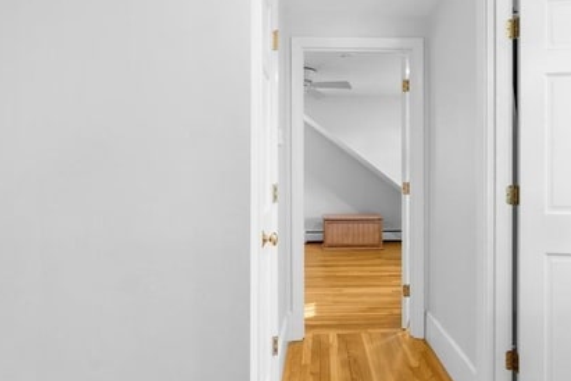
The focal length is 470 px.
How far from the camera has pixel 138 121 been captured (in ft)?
5.16

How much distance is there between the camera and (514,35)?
203cm

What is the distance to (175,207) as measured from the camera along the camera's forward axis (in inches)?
62.1

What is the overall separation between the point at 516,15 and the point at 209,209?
5.33ft

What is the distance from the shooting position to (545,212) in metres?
1.99

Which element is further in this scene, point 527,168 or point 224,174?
point 527,168

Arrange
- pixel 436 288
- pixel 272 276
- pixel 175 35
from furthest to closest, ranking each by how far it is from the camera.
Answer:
pixel 436 288, pixel 272 276, pixel 175 35

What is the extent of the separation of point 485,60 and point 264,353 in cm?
166

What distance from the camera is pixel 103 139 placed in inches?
62.3

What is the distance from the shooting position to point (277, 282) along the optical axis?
2.67 metres

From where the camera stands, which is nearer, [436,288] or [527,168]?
[527,168]

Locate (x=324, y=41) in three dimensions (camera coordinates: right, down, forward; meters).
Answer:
(0.28, -1.04, 3.23)

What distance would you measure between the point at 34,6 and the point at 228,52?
625mm

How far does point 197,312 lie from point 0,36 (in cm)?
107

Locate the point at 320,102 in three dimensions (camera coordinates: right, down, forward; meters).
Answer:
(0.55, -1.37, 7.21)

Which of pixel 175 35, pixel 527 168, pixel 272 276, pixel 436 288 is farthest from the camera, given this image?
pixel 436 288

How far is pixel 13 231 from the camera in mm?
1602

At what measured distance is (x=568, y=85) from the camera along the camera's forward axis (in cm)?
194

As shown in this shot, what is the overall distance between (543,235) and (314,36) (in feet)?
6.60

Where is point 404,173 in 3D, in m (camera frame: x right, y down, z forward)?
(0.90, -0.13, 3.43)

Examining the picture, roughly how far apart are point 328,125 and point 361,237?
1.80 m

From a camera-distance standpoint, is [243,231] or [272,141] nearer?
[243,231]

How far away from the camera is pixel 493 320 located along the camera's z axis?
208 cm
